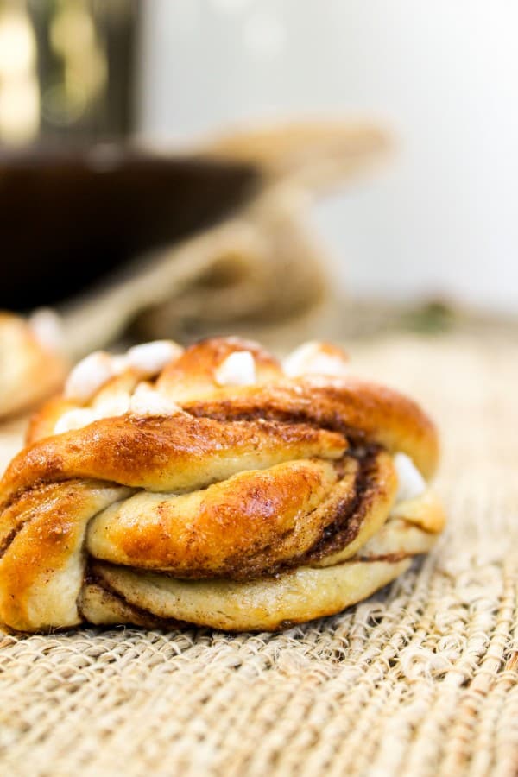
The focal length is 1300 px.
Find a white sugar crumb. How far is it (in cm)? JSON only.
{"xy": [316, 361], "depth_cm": 24.6}
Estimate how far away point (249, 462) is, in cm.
21.7
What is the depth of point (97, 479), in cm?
21.5
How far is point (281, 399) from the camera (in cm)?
22.5
